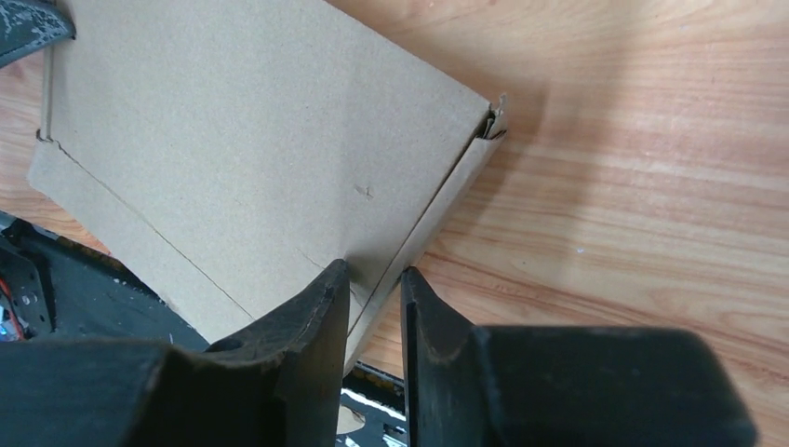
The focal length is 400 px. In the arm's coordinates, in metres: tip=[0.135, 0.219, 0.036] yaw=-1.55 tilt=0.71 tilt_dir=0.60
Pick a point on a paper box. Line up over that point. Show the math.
Paper box: pixel (261, 148)
Going straight down, the gripper lands at: (374, 269)
Offset right in the image ≈ -0.044 m
Offset up in the image ≈ 0.044 m
Image right, in the arm's axes = (cos(yaw), sin(yaw)) = (cos(-1.55), sin(-1.55)) = (0.021, -1.000)
Image up, in the arm's axes = (-sin(yaw), cos(yaw)) = (1.000, 0.021)
Move = offset right * image right + offset up * image up = -0.044 * (0.021, -1.000) + 0.044 * (1.000, 0.021) = (0.043, 0.045) m
Target = tip + move = (0.135, 0.219) + (0.043, 0.045) = (0.178, 0.264) m
Distance to move = sqrt(0.043^2 + 0.045^2) = 0.062 m
Lined up to begin with (within 0.02 m)? 0.062 >= 0.02, so no
